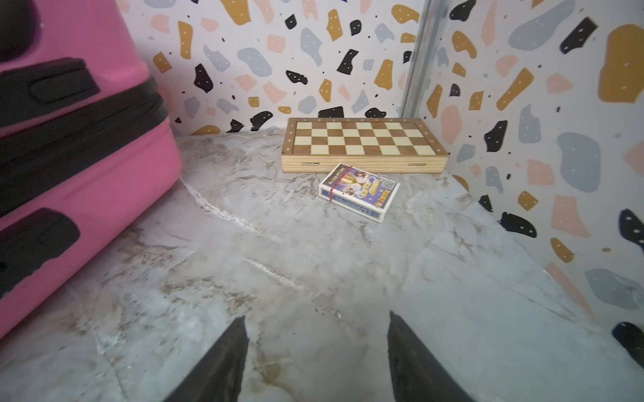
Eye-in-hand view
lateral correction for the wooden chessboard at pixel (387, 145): Right
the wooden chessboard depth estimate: 337 mm
